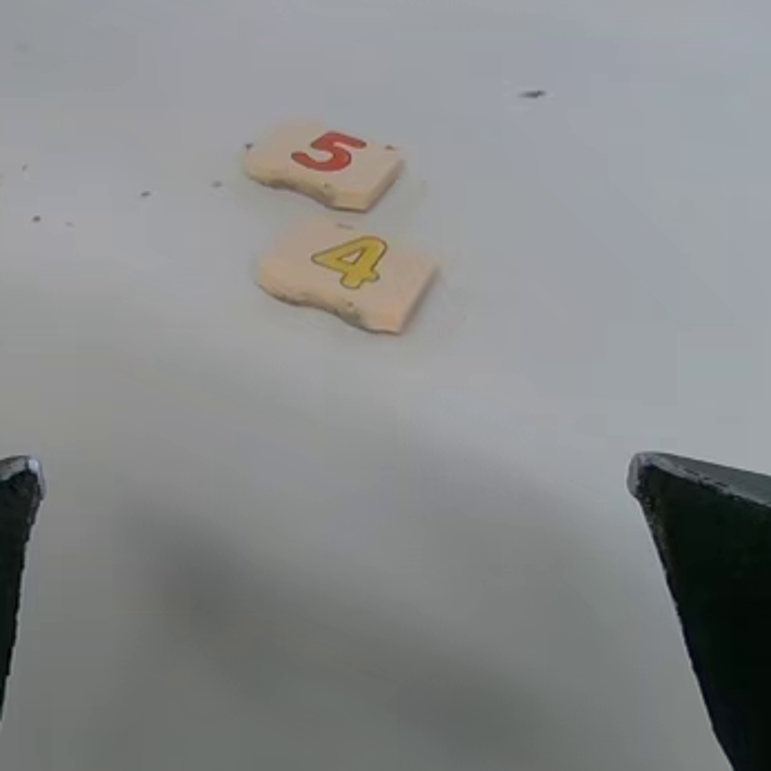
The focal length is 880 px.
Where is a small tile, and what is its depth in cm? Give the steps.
Position in the image: (345, 269)
Edges: (275, 248), (418, 298)
Size in the image = sqrt((418 - 275)**2 + (298 - 248)**2) = 151 px
Physical size ~ 3.4 cm
Distance = focal length * physical size / size in the image = 880 * 3.4 / 151 = 19.8 cm
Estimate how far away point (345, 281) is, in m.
0.20
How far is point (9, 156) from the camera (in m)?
0.22
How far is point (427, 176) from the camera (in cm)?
22.9
